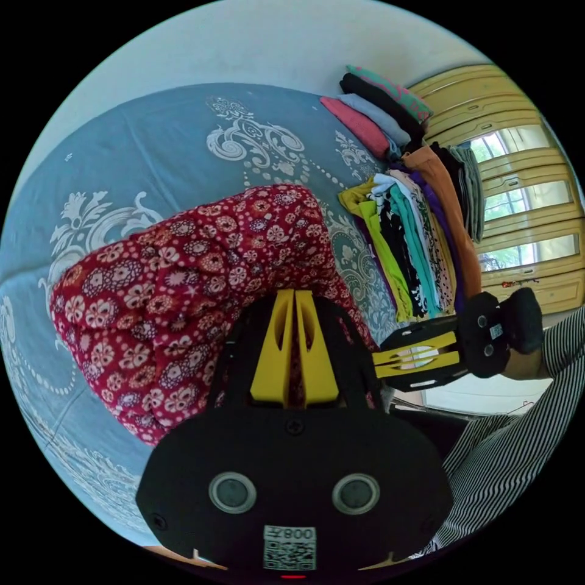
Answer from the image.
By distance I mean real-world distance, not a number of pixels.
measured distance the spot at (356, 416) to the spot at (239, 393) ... 46 millimetres.
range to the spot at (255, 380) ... 67 millimetres.
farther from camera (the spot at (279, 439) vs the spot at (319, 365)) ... The spot at (319, 365).
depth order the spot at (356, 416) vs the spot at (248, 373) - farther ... The spot at (248, 373).
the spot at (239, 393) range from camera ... 61 millimetres.
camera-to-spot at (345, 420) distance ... 47 millimetres.
